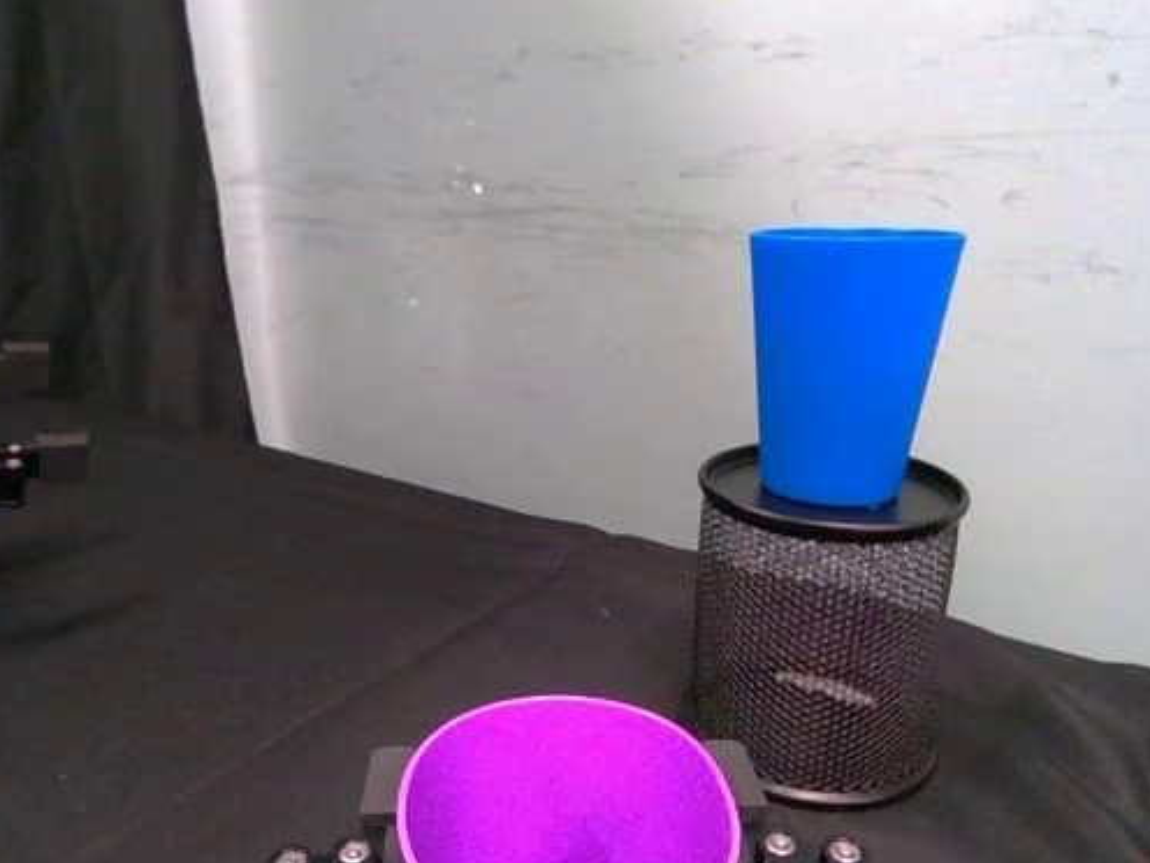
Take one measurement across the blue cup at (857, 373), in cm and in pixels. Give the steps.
Physical size: about 5.0 cm
Endpoints: (757, 373), (930, 373)
Apparent size = 930 - 757 = 173 px
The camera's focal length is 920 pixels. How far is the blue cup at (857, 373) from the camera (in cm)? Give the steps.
Distance from the camera = focal length * physical size / apparent size = 920 * 5.0 / 173 = 26.6 cm
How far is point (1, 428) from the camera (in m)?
0.763
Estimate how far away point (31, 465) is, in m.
0.341
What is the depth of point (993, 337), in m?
0.635
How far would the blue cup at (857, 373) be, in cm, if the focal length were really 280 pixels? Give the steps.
Distance from the camera = focal length * physical size / apparent size = 280 * 5.0 / 173 = 8.1 cm
